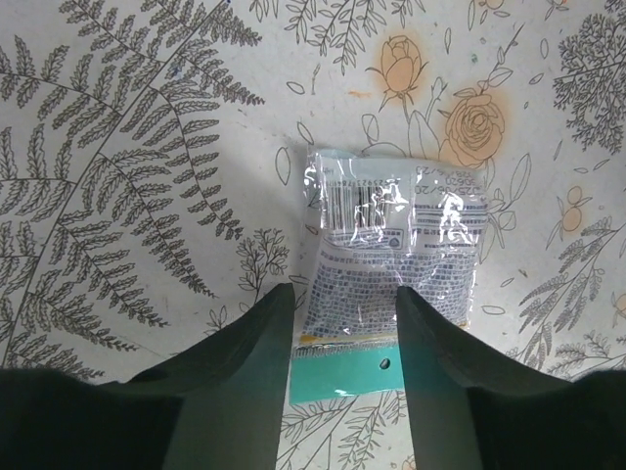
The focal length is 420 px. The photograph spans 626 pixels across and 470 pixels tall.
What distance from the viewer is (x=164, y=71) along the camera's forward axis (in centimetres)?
13.2

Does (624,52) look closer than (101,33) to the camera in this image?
No

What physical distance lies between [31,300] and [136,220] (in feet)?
0.127

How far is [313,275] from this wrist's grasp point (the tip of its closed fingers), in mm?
14

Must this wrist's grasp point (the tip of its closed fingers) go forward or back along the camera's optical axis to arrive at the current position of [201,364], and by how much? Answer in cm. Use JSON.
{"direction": "back", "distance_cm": 6.8}

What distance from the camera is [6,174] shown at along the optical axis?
12.8cm

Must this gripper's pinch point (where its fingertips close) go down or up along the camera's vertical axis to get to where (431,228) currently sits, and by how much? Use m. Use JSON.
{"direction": "up", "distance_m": 0.023}

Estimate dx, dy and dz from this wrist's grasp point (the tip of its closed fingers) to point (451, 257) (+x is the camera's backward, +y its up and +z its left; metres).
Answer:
(-0.003, 0.012, -0.039)

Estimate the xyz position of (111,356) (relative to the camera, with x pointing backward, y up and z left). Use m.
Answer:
(-0.144, -0.040, 0.066)

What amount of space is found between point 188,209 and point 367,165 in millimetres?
61

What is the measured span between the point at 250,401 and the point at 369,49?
0.393 feet

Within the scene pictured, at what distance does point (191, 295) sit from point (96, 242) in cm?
3.3

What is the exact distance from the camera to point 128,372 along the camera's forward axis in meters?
0.146

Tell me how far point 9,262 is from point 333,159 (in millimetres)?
103

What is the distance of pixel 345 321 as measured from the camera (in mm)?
153

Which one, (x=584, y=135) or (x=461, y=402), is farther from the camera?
(x=584, y=135)

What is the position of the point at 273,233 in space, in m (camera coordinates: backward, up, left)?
(-0.149, 0.000, 0.013)

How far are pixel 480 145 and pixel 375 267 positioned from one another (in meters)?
0.068

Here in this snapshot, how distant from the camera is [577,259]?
186mm

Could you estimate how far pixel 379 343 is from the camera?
0.525 ft

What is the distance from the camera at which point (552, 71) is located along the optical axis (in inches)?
6.48

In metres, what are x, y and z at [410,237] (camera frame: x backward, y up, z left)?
(-0.146, -0.001, -0.034)

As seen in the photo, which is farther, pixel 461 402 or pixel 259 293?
pixel 259 293

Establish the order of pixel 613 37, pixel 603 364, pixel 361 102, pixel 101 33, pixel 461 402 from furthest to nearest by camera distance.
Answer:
pixel 603 364 → pixel 613 37 → pixel 361 102 → pixel 101 33 → pixel 461 402

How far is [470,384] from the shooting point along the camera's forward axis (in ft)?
0.201

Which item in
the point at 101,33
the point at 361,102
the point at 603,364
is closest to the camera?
the point at 101,33

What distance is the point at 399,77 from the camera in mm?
150
